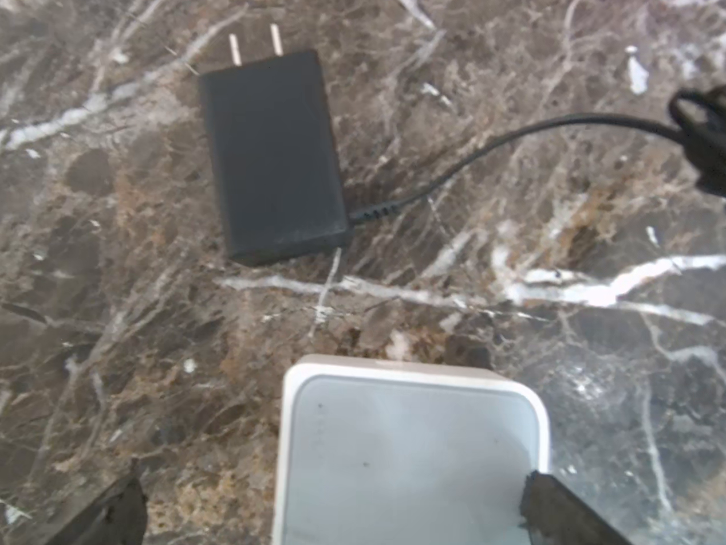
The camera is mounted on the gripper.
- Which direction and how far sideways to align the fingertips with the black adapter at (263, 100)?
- left 17 millimetres
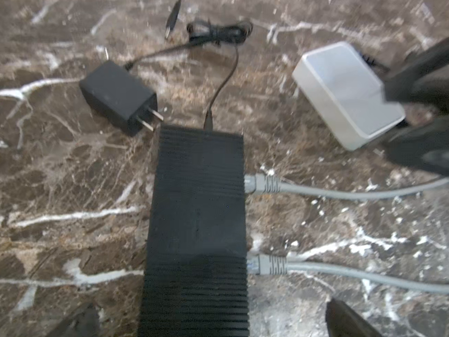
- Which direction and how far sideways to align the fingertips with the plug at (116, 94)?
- left 71 millimetres
